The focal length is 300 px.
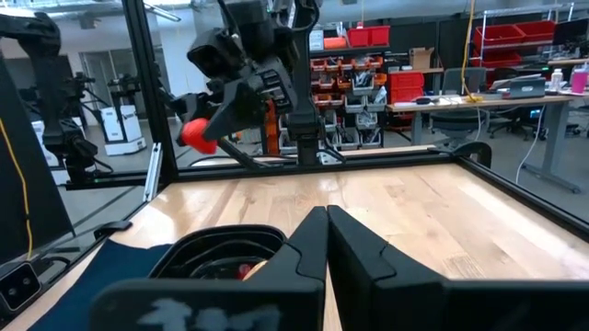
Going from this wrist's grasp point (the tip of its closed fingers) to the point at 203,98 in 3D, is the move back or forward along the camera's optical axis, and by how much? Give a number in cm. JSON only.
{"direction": "forward", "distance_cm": 27.8}

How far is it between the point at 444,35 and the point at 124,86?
12.793 feet

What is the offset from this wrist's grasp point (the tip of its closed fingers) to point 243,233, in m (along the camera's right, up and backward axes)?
(-0.082, -0.075, -0.302)

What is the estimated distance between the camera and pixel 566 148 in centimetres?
320.4

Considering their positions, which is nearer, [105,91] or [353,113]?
[353,113]

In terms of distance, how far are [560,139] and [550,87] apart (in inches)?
19.70

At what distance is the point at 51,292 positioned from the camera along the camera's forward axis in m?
0.374

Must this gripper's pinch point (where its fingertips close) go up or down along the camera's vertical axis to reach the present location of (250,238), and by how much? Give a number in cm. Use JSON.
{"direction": "down", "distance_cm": 8.1}

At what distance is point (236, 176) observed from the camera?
73.2 cm

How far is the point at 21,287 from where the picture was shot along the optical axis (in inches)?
13.69

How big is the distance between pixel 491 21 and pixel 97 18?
521.0 cm

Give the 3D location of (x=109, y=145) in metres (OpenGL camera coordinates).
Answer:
(-2.254, 0.250, -3.583)

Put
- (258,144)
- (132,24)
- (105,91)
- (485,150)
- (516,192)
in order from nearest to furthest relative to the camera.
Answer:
(516,192)
(132,24)
(485,150)
(258,144)
(105,91)

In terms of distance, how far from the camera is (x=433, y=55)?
143.66 inches

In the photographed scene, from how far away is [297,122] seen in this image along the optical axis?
690mm

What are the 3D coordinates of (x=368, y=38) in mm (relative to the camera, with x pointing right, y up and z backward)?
(510, 894, -2071)

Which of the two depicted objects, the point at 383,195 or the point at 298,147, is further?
the point at 298,147

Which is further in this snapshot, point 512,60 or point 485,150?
point 512,60

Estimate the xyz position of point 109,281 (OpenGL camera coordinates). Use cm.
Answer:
(-23.9, -14.8, -37.9)

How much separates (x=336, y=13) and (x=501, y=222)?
14.012 feet

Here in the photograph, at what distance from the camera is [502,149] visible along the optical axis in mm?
3227

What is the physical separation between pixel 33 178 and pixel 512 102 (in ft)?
10.539

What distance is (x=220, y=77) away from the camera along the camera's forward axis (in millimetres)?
378

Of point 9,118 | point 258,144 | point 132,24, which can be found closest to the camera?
point 132,24

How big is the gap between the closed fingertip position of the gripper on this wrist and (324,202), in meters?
0.465

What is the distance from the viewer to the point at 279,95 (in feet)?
1.129

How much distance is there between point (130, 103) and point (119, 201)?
1.454 m
